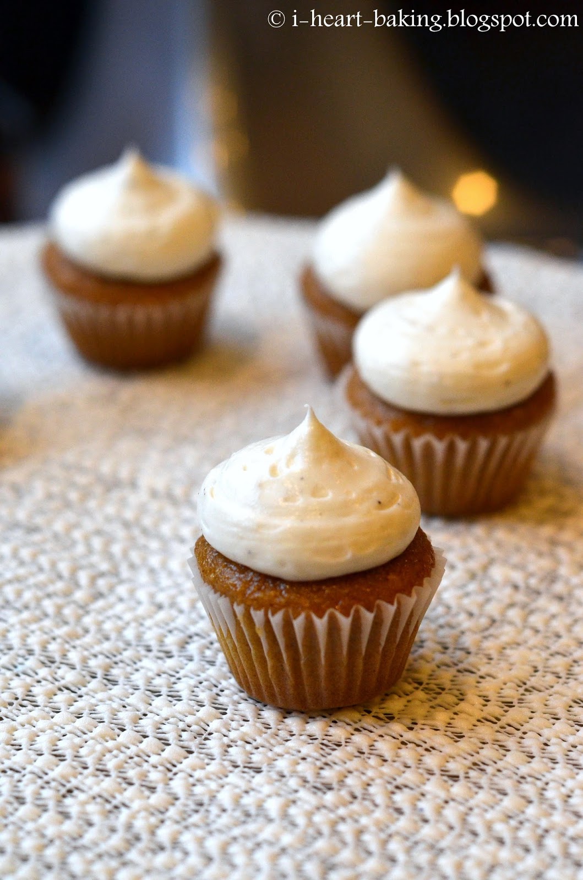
Exceeds 7 cm in width: the cream cheese frosting at (308, 507)?
Nope.
Exceeds 7 cm in width: the cupcake at (312, 567)?
Nope.
Give the depth of the fluted paper wrapper at (317, 647) relative to the camera. I need it in cm.
30.9 cm.
What's the as-the-crow-flies distance from the cream cheese frosting at (308, 507) to the fluted paper wrapper at (317, 647) in cm?
2.6 cm.
Work out how far the cupcake at (312, 567) is from the camera's viewpoint. I need it in cm.
30.4 cm.
